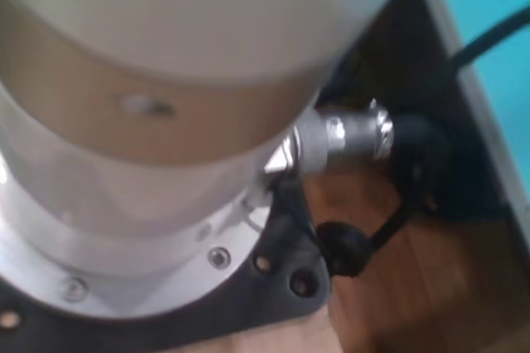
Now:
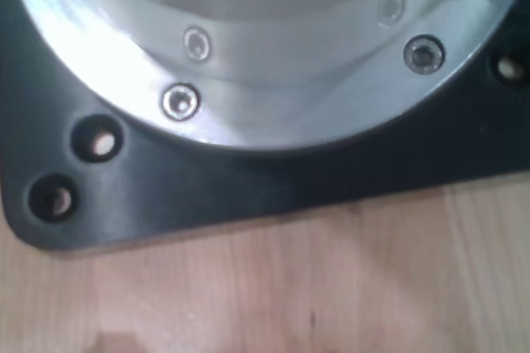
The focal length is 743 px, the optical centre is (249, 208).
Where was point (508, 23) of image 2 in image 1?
[260, 239]
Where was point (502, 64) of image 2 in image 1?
[258, 261]
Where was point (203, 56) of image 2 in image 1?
[90, 261]
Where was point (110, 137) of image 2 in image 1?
[18, 316]
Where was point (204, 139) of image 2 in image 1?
[89, 313]
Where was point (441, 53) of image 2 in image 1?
[228, 257]
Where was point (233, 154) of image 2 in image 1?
[106, 322]
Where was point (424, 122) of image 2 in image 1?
[219, 297]
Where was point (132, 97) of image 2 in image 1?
[39, 287]
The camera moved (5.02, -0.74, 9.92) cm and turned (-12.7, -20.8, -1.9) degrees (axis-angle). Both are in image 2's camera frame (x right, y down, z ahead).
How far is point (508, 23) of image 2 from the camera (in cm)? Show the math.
Match in image 1: (260, 239)
Lens distortion: small
With the camera's turn undone = (260, 239) rotated by (12.7, 20.8, 1.9) degrees = (549, 72)
Parallax in y = 72 - 23 = 49 px
Pixels from centre = 72 - 208 = -136 px
Depth = (focal length · move down - pixels from centre · move ahead) / parallax = (743 · (-0.74) - (-136) · 9.92) / 49 = (-549.82 - (-1349.12)) / 49 = 799.3 / 49 = 16.3 cm
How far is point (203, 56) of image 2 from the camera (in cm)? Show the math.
Match in image 1: (90, 261)
Lens distortion: small
With the camera's turn undone = (90, 261) rotated by (12.7, 20.8, 1.9) degrees = (365, 93)
Parallax in x = 365 - 203 = 162 px
Pixels from centre = 365 - 249 = 116 px
Depth = (focal length · move right - pixels from centre · move ahead) / parallax = (743 · 5.02 - 116 · 9.92) / 162 = (3729.86 - 1150.72) / 162 = 2579.14 / 162 = 15.9 cm
